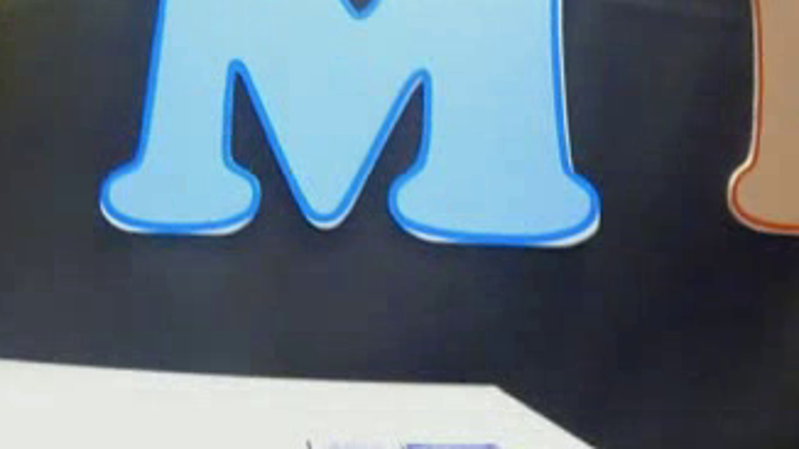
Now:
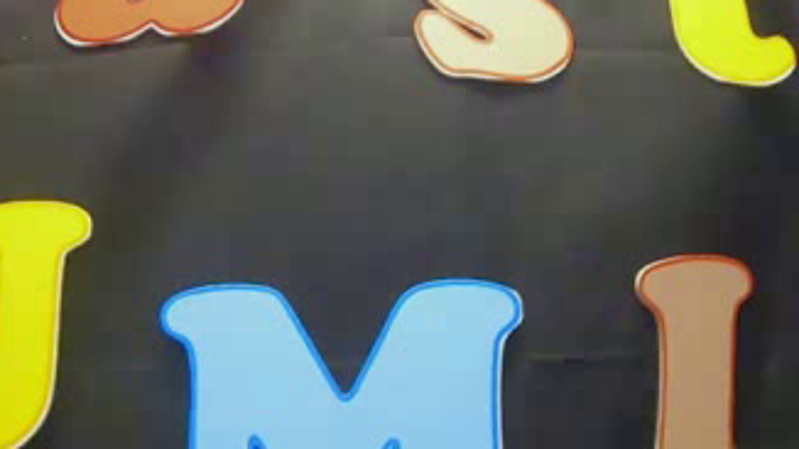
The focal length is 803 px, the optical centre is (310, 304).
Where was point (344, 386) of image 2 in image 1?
[358, 3]
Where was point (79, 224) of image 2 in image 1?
out of view
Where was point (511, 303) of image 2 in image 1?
out of view
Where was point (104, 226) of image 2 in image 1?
out of view
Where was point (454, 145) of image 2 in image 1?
out of view
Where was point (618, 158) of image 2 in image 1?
out of view
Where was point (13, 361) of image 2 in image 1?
out of view
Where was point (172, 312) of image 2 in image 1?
out of view
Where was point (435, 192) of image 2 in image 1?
out of view
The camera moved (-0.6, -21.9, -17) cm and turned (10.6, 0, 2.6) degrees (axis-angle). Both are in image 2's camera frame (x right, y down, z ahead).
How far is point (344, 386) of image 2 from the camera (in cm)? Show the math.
In image 1: (358, 3)
Lens distortion: too large to triangulate
Depth by eye ~ 72.8 cm
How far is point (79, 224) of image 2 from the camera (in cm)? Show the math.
In image 1: out of view, so can't triangulate
Depth by eye ~ 76.8 cm
